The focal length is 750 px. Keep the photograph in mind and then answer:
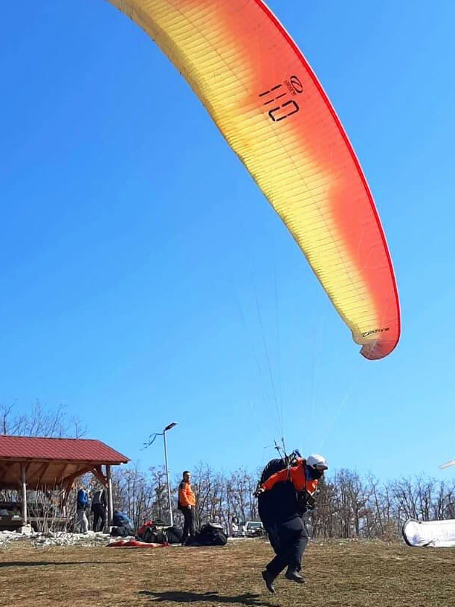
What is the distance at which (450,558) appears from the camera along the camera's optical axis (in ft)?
35.7

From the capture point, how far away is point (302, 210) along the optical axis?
1018 cm

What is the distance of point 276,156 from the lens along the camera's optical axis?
32.7ft

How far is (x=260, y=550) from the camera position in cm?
1164

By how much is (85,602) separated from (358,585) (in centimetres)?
302

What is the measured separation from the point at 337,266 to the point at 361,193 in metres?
1.14

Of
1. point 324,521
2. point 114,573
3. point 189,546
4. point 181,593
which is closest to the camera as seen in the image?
point 181,593

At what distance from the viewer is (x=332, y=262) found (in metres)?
10.4

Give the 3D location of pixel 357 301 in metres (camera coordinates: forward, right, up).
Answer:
(10.63, 1.84, 0.03)

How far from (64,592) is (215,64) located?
6511 mm

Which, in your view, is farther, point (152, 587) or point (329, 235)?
point (329, 235)

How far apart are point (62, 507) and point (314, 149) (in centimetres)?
1754

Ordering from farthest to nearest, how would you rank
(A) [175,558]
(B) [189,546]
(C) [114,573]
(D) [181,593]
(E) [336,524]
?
(E) [336,524] → (B) [189,546] → (A) [175,558] → (C) [114,573] → (D) [181,593]

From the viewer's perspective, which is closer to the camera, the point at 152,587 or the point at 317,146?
the point at 152,587

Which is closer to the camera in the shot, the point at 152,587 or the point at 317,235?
the point at 152,587

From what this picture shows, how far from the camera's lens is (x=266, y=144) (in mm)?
9929

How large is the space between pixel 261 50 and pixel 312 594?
20.9 feet

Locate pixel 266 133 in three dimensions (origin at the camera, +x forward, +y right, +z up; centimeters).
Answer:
(988, 52, 225)

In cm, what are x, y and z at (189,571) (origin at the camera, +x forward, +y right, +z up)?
(909, -46, -324)

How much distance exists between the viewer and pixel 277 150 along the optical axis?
990 centimetres

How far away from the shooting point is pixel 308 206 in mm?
10091

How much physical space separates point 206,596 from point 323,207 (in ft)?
16.8

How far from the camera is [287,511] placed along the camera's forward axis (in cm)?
806
